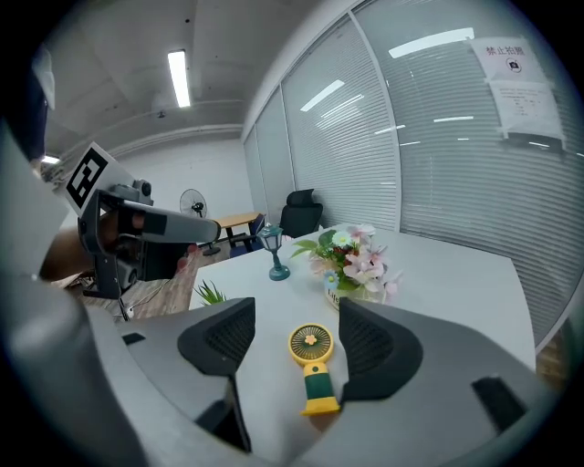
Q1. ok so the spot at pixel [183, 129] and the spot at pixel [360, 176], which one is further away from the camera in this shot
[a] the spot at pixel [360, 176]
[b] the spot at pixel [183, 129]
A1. b

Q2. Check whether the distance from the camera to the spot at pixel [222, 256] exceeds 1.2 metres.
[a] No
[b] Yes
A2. b

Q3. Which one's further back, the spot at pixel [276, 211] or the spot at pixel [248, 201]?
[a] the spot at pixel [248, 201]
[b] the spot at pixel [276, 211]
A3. a

